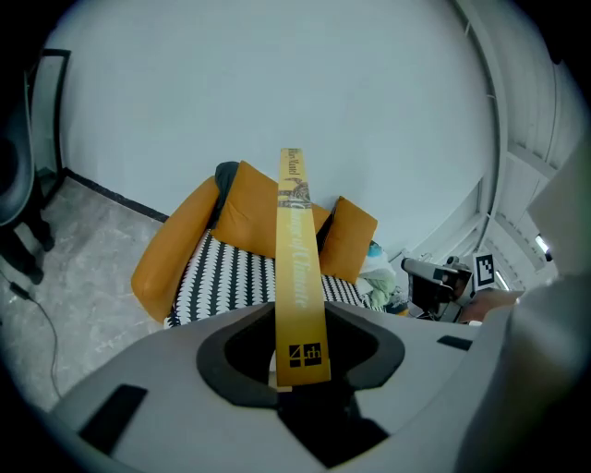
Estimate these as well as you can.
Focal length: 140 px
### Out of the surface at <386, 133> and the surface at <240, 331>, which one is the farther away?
The surface at <386, 133>.

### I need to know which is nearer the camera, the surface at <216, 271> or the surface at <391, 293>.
The surface at <216, 271>.

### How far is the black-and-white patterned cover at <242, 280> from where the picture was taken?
Approximately 511 millimeters.

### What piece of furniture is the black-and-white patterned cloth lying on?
Sofa

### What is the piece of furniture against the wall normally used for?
Sitting on

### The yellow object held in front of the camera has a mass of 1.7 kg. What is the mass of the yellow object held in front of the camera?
The yellow object has a mass of 1.7 kg.

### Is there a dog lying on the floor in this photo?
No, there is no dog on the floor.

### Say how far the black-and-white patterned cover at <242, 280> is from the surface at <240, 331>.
Approximately 501 millimeters.

